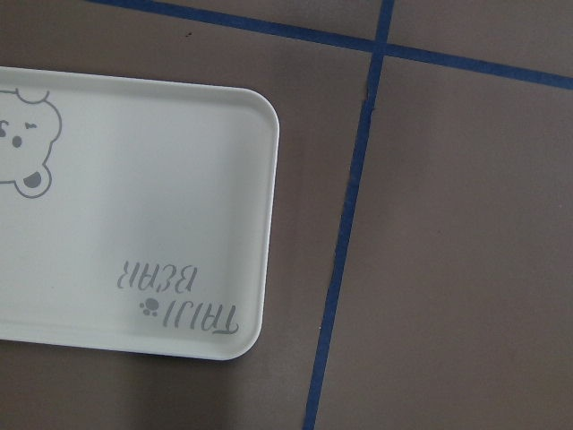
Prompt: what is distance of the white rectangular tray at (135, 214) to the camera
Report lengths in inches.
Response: 13.7

